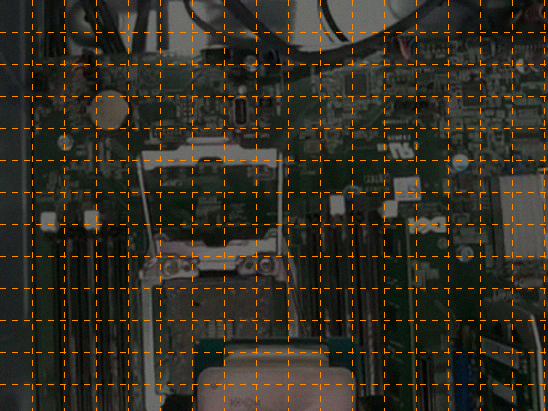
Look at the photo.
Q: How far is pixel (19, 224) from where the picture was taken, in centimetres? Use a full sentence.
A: The picture puts pixel (19, 224) at a depth of 27.1 cm.
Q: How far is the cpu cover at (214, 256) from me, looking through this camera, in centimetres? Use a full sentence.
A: The cpu cover at (214, 256) sits 27.4 cm from the camera.
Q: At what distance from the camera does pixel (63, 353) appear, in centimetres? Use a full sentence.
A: The depth of pixel (63, 353) is 27.7 cm.
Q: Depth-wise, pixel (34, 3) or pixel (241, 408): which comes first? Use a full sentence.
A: Of pixel (34, 3) and pixel (241, 408), the shallower in depth is pixel (241, 408).
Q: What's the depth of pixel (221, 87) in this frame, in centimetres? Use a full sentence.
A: Pixel (221, 87) sits 28.8 cm from the camera.
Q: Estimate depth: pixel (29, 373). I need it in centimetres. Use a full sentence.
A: Pixel (29, 373) is at a depth of 27.4 cm.
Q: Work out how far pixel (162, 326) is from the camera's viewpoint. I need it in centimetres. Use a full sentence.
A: Relative to the camera, pixel (162, 326) sits at a depth of 27.9 cm.
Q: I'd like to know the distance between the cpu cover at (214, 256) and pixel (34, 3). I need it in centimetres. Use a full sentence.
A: The Euclidean distance from the cpu cover at (214, 256) to pixel (34, 3) measures 16.5 cm.
